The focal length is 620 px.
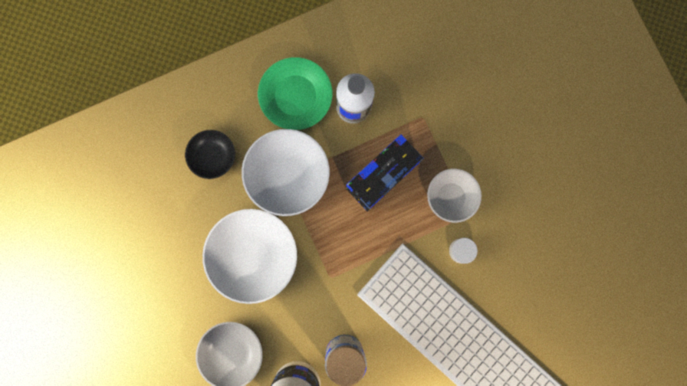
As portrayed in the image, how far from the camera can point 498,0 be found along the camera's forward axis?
4.072ft

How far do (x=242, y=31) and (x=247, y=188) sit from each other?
100.7 cm

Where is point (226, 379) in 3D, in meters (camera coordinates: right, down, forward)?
(-0.216, 0.345, 1.144)

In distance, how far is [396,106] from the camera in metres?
1.215

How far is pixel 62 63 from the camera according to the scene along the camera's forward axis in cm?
198.6

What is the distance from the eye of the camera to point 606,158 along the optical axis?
121.0 cm

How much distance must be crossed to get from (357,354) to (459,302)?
245mm

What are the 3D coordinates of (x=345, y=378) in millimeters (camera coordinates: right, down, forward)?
(3, 306, 1018)

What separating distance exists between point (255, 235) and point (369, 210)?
0.224 m

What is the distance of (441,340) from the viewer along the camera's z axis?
3.774ft

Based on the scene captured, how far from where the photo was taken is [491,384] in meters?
1.146

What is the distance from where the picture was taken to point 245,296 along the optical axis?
45.10 inches

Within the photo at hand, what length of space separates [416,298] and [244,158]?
0.415 meters

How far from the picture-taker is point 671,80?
4.033 ft
